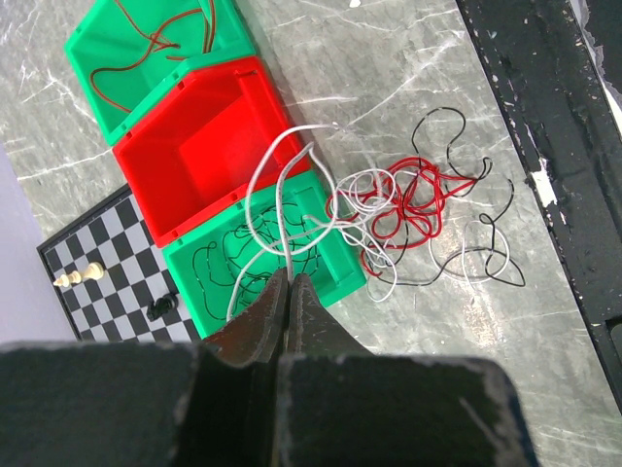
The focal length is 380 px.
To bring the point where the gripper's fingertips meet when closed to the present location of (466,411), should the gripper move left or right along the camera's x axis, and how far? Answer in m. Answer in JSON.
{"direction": "right", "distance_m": 0.019}

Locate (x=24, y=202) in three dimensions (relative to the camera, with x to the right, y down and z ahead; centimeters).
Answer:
(-48.8, -5.7, 64.5)

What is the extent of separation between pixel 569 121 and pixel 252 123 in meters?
0.287

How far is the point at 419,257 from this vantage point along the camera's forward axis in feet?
1.180

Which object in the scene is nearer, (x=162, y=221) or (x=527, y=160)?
(x=527, y=160)

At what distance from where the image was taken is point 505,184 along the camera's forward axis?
0.313 meters

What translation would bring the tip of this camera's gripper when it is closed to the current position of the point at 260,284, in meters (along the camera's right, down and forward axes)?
(-0.051, 0.039, 0.298)

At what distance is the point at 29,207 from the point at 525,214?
0.741 meters

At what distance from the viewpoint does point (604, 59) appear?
10.36 inches

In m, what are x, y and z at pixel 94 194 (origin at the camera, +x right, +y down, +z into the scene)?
(-0.319, -0.062, 0.560)

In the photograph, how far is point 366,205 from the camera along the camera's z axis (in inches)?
14.52

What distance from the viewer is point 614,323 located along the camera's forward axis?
30.0 cm

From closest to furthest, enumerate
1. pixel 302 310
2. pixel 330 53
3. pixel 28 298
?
pixel 302 310 → pixel 330 53 → pixel 28 298

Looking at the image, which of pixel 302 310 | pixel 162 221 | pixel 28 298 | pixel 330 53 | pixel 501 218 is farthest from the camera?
pixel 28 298

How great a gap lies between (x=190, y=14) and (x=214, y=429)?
1.537 ft

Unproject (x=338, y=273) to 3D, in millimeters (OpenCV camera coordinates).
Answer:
(27, 35, 354)

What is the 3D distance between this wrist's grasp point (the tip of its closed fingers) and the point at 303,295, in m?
0.035

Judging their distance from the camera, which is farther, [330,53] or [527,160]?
[330,53]

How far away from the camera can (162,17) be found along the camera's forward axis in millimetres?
418

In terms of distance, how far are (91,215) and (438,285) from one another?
47.8 cm

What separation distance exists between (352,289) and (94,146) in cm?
42.8

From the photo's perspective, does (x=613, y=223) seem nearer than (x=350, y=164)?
Yes

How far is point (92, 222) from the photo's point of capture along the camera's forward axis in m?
0.543

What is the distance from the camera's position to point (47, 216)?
2.068ft

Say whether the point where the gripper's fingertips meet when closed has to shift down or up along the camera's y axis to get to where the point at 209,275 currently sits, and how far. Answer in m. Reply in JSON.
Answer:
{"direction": "down", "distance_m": 0.027}

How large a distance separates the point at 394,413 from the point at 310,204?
326 mm

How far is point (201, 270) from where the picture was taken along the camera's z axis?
42.5 cm
